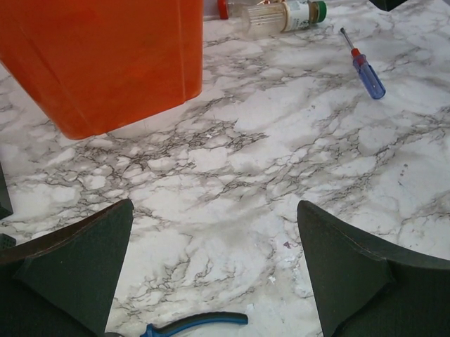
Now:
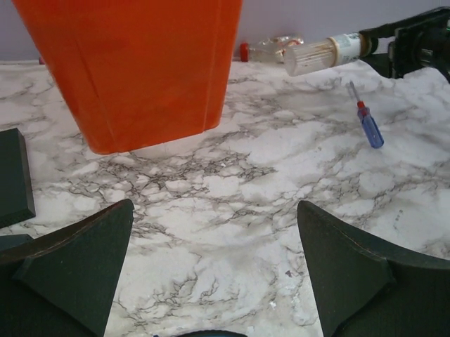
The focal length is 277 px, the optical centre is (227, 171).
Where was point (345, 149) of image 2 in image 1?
[342, 104]
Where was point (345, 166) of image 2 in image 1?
[342, 123]
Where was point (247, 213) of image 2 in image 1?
[238, 186]
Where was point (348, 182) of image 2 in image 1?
[346, 140]
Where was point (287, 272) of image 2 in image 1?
[286, 244]
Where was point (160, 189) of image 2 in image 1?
[143, 170]
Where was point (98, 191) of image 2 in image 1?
[77, 179]
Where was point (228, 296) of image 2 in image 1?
[224, 275]
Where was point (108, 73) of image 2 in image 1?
[59, 45]
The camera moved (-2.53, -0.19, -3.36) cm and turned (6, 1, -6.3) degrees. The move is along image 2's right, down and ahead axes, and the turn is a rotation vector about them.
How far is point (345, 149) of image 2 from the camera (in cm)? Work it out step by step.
Match in image 1: (342, 104)
Lens distortion: small
Without the rotation = (342, 104) rotated by (-6, -1, 6.3) degrees = (339, 147)
Shift in x = 339 - 345 = -6 px, too small to triangulate
Estimated depth: about 51.3 cm
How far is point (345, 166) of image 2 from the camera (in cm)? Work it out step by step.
Match in image 1: (342, 123)
Lens distortion: small
Without the rotation = (342, 123) rotated by (-6, -1, 6.3) degrees = (338, 165)
Shift in x = 338 - 345 = -7 px, too small to triangulate
Estimated depth: about 48.7 cm
